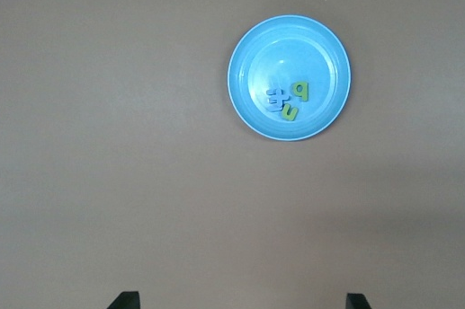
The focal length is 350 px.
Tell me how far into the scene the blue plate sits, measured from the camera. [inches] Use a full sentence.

The estimated depth of the blue plate from the camera is 22.9 inches.

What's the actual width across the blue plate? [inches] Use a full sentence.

The real width of the blue plate is roughly 7.8 inches.

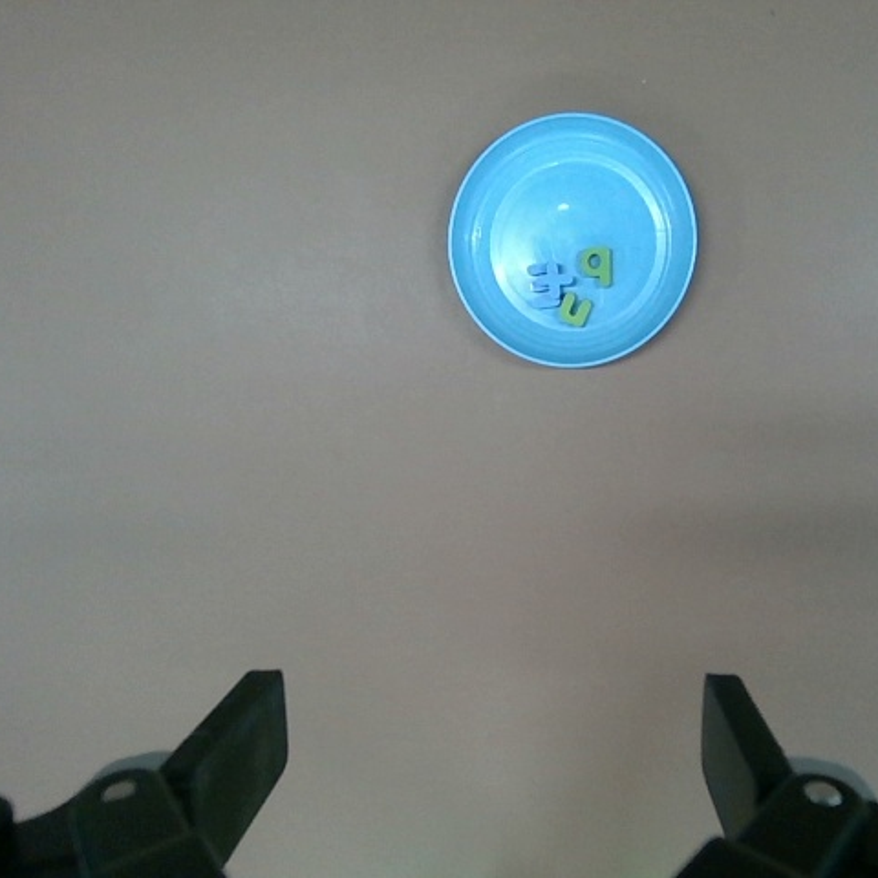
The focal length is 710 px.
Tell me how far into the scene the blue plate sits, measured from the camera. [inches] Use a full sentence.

The estimated depth of the blue plate from the camera is 23.0 inches.

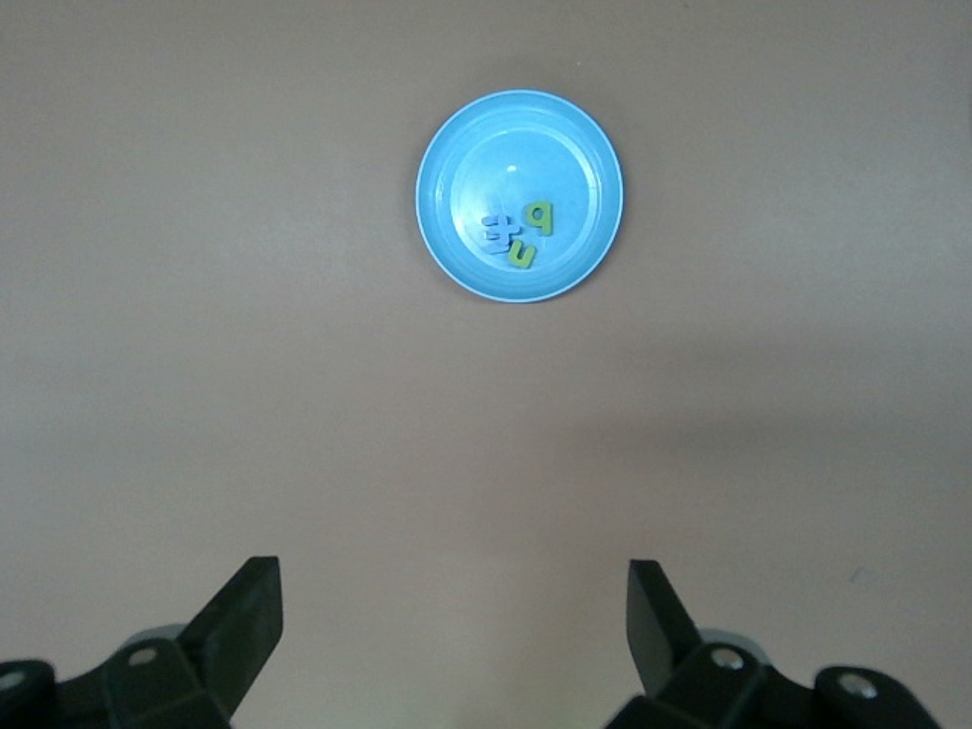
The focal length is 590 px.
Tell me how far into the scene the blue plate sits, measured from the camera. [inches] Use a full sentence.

The estimated depth of the blue plate from the camera is 22.9 inches.

